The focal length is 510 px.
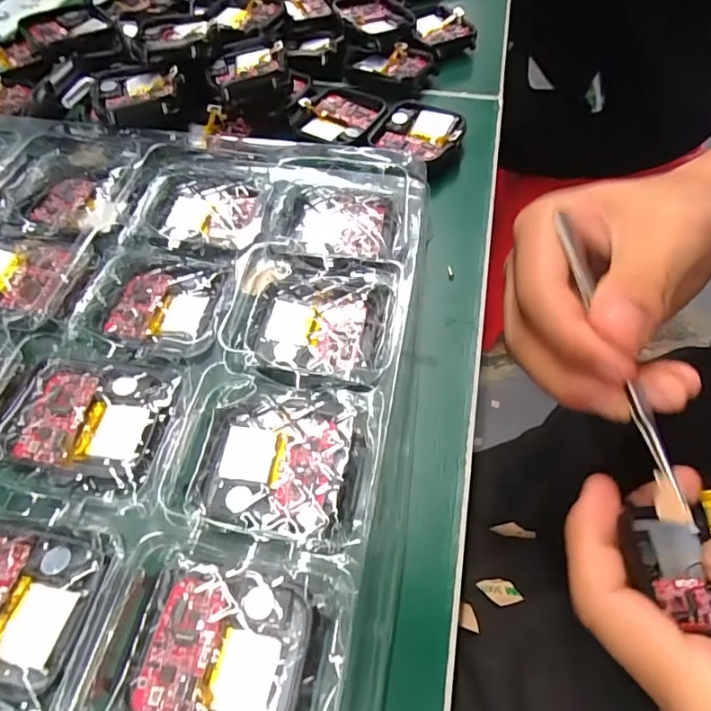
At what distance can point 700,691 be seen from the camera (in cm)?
13.4

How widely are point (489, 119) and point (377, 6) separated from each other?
105mm

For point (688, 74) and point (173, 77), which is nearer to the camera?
point (173, 77)

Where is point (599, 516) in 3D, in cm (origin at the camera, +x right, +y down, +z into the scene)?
(8.5, 5.6, 17.9)

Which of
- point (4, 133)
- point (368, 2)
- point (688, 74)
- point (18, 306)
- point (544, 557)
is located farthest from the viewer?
point (688, 74)

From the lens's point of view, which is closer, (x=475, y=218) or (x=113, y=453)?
(x=113, y=453)

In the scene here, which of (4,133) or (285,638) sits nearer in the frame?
(285,638)

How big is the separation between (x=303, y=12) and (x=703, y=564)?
0.34 metres

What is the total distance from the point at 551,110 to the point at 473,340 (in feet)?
1.93

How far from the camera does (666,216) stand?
7.43 inches

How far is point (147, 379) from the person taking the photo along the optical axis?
0.16 m

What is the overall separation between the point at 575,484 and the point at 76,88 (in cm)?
33.2

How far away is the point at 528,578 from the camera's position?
9.31 inches

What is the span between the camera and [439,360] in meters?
0.18

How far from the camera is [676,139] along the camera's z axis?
67.5cm

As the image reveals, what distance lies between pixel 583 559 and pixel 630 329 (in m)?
0.08

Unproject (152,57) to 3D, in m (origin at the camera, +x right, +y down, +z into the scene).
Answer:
(-0.092, -0.134, 0.230)

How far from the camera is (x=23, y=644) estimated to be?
0.12 meters

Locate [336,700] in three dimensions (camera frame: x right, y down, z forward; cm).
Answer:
(-0.4, 7.5, 10.9)

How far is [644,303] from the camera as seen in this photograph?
0.17 metres

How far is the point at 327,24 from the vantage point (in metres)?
0.29

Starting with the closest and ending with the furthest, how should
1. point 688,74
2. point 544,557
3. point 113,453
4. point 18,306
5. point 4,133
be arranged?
point 113,453
point 18,306
point 4,133
point 544,557
point 688,74

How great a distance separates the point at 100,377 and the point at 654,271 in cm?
19.0
